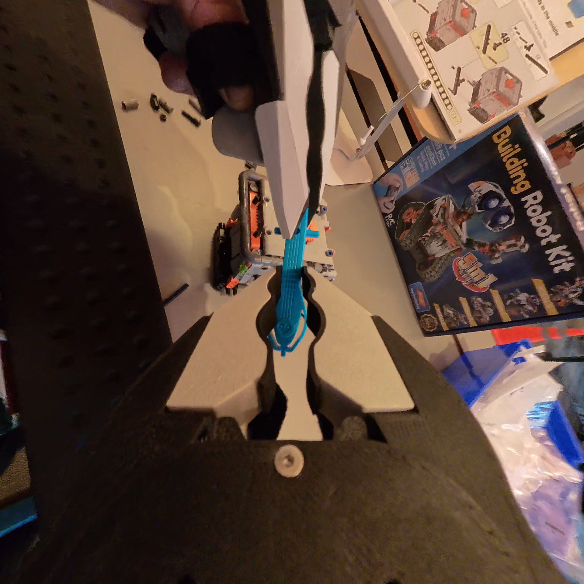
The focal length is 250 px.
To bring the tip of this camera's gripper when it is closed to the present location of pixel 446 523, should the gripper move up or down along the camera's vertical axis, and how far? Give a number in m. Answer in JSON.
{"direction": "down", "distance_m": 0.054}

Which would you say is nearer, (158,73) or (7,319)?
(7,319)

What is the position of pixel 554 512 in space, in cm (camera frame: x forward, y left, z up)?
(31.5, -33.8, -28.4)

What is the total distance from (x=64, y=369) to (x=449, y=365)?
0.546 m

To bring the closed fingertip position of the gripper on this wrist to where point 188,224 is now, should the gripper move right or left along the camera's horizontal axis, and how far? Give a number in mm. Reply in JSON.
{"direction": "left", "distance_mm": 119}

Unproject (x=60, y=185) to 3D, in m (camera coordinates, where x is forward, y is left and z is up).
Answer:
(0.209, 0.198, 0.091)

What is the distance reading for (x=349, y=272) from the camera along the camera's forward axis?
0.397m

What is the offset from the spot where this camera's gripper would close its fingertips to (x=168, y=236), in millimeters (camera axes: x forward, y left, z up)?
(113, 134, 45)

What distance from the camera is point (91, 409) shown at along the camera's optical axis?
0.181 metres

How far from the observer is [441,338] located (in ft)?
1.567

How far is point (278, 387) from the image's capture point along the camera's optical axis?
0.278 m

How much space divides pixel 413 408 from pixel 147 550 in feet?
0.199

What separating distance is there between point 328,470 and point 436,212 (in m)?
0.456

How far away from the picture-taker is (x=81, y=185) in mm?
218

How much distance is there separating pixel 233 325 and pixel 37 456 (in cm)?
18.9

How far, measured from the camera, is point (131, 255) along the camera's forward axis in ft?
0.737

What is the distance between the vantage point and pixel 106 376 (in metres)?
0.191

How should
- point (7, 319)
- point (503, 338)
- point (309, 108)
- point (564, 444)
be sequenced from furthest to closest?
point (503, 338)
point (564, 444)
point (7, 319)
point (309, 108)

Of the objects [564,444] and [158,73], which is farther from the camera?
[564,444]

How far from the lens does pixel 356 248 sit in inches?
16.72

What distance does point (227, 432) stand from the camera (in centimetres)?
5.7

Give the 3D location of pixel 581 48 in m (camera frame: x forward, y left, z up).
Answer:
(0.286, -0.338, 0.284)

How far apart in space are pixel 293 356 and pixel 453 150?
38.9 cm

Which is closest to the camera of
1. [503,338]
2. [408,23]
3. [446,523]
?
[446,523]

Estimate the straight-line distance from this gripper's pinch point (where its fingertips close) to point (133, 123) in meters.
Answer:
0.283

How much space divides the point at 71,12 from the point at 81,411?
0.397 meters

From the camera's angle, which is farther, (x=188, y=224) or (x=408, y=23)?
(x=408, y=23)
